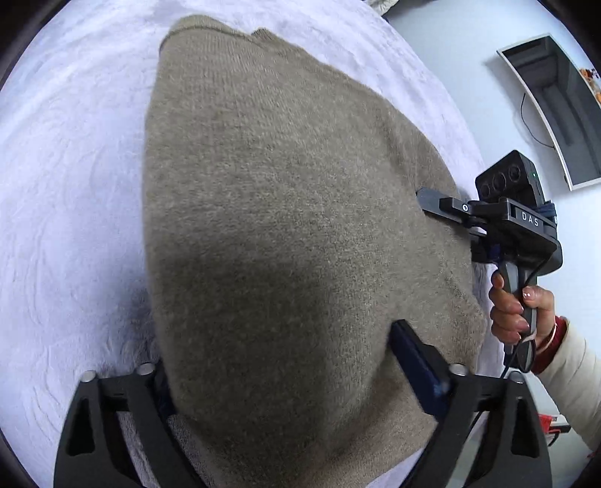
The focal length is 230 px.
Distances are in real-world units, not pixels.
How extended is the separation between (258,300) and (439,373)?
7.6cm

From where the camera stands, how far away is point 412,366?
0.284 ft

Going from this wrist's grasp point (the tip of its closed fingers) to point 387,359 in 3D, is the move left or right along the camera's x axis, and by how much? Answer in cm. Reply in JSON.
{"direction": "right", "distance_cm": 4.6}

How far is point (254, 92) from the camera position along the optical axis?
8.9 cm

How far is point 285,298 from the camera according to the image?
83mm

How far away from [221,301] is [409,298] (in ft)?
0.339

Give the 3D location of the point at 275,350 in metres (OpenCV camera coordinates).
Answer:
(-0.009, 0.034, 0.079)

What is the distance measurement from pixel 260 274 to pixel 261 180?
0.037 meters

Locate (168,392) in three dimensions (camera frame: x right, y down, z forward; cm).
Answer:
(-4.9, 5.0, 6.5)

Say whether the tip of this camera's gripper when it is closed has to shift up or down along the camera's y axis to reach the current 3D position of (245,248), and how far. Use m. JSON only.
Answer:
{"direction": "up", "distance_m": 0.038}

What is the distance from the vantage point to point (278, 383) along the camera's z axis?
7.8cm

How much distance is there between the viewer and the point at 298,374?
3.21 inches

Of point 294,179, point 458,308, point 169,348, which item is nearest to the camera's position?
point 169,348

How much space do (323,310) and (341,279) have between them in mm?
15

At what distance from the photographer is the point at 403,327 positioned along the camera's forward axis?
10.6 cm

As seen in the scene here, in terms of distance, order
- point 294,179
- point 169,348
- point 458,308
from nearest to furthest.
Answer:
point 169,348 < point 294,179 < point 458,308

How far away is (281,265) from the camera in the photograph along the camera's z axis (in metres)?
0.085

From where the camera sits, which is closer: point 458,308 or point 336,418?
point 336,418

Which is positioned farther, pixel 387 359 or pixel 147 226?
pixel 387 359

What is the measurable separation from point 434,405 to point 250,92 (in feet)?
0.515

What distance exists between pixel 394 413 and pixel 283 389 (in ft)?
0.274

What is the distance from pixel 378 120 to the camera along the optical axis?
0.139 m

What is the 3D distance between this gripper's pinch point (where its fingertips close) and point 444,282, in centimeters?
10.4

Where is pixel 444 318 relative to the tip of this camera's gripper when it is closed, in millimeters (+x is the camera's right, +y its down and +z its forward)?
(102, 8, 7)

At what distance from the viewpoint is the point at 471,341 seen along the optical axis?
138mm

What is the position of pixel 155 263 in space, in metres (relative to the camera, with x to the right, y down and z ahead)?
(-0.050, 0.002, 0.069)
